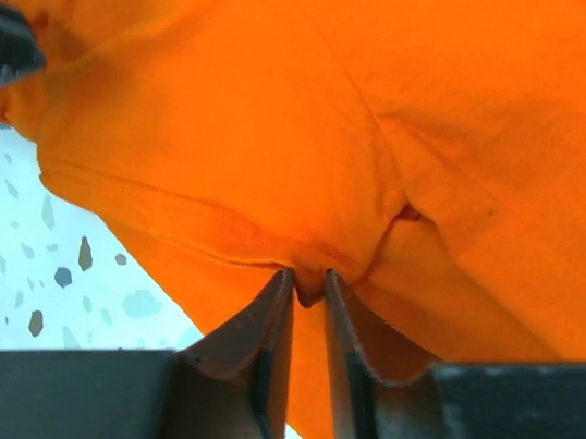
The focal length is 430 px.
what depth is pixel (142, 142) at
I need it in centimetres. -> around 19 cm
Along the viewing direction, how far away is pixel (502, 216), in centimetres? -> around 13 cm
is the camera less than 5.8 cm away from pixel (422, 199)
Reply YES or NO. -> NO
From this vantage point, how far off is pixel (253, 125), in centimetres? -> around 17 cm
